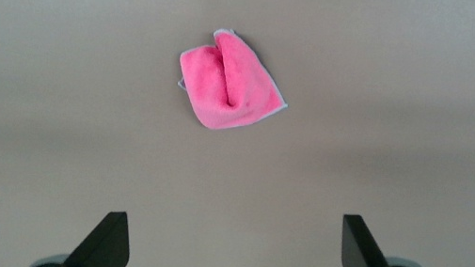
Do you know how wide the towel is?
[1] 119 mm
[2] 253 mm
1
